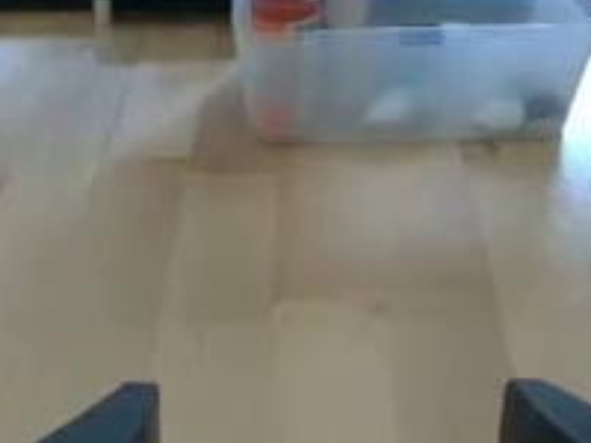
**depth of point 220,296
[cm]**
41.0 cm.

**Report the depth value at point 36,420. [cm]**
35.3 cm.

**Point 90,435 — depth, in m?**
0.087 m.

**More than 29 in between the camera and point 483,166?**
No.

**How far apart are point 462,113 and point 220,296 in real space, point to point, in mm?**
174 mm.

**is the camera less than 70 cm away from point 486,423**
Yes.

